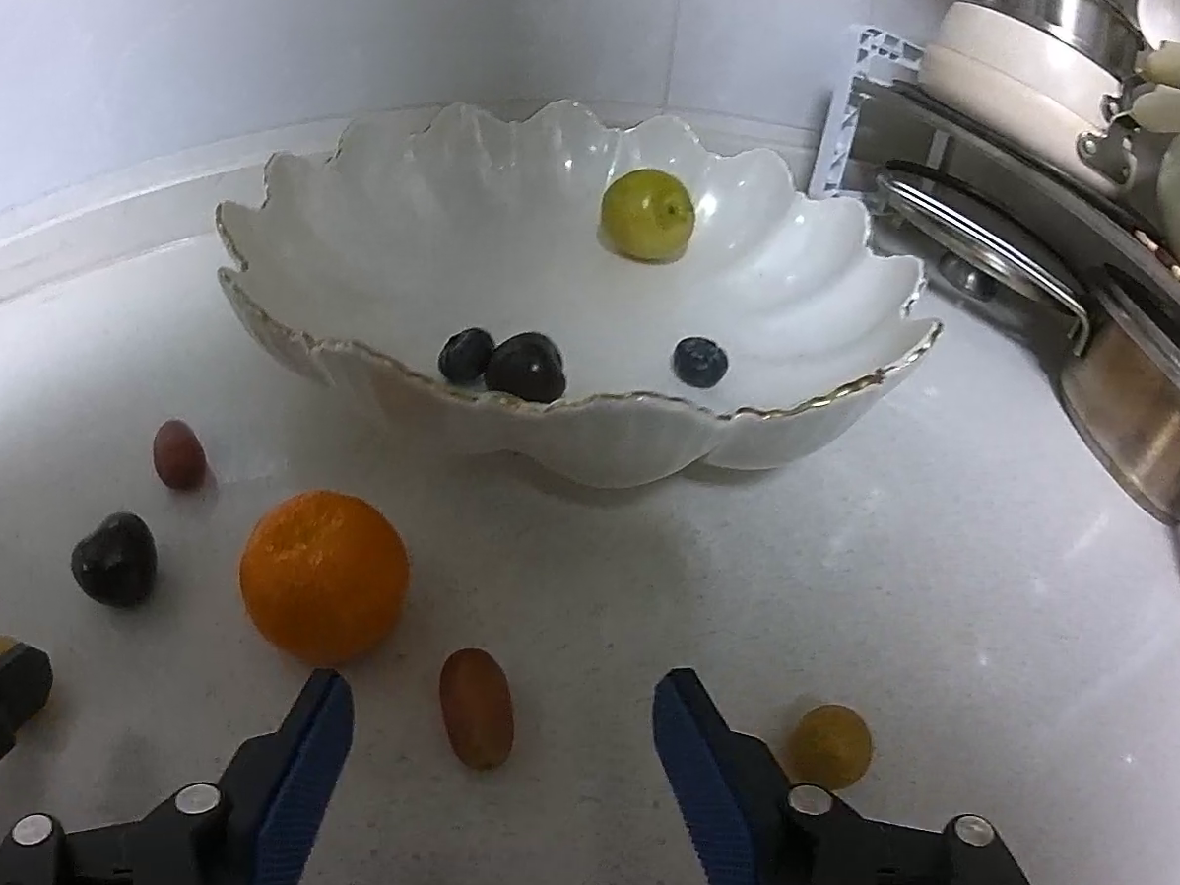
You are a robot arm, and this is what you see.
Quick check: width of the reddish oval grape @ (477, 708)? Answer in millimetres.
Probably around 18 mm.
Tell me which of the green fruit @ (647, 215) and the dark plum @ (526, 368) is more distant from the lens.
The more distant is the green fruit.
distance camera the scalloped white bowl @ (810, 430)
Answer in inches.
It's 5.6 in away.
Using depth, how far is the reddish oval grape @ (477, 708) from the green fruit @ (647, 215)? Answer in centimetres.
They're about 24.1 cm apart.
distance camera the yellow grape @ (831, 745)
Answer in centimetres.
12.7 cm, roughly.
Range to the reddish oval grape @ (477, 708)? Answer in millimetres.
138 mm or so.
